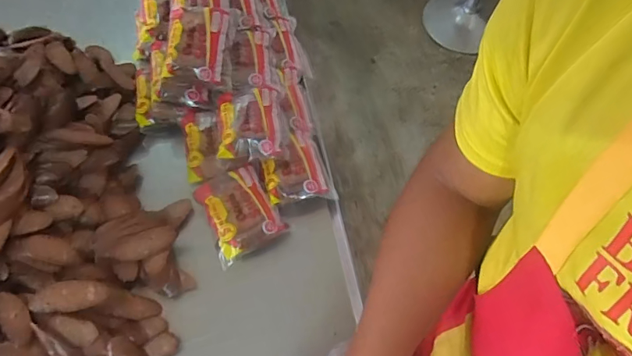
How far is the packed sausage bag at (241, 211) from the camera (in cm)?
68.9
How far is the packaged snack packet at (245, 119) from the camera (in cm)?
72.2
